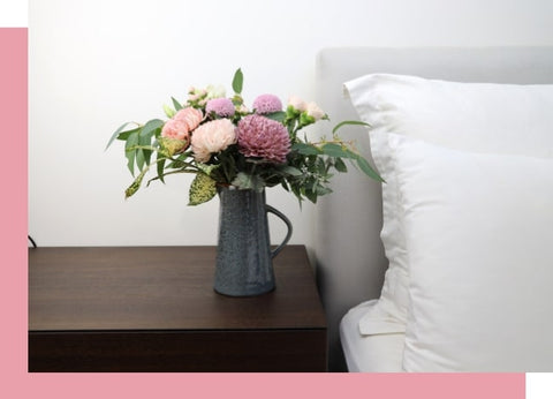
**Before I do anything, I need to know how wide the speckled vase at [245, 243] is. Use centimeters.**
Around 12.9 centimeters, I'd say.

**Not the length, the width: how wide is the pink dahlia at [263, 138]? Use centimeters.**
Looks like 9.7 centimeters.

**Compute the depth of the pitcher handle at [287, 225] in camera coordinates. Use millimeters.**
1615 millimeters.

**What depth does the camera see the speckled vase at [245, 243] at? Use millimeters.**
Approximately 1525 millimeters.

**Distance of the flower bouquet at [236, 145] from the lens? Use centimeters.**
Roughly 146.3 centimeters.

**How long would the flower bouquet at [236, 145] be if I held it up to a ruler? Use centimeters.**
Probably 48.0 centimeters.

